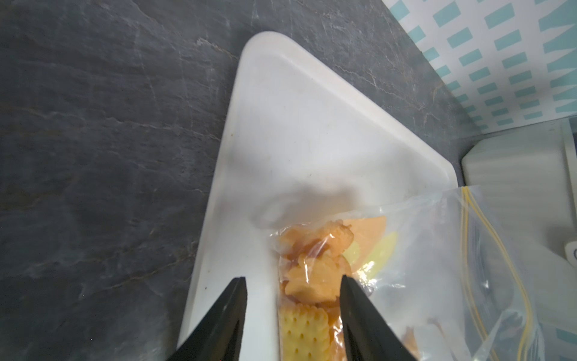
In the pointing direction, the distance still to close between the jaws and the ziploc bag seen at x=393, y=250 is 10.3 cm.
The white tray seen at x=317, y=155 sits 9.9 cm from the gripper's fingertips.
Seen from the wrist camera, the ziploc bag seen at x=393, y=250 is offset from the fingertips by 11.5 cm right.
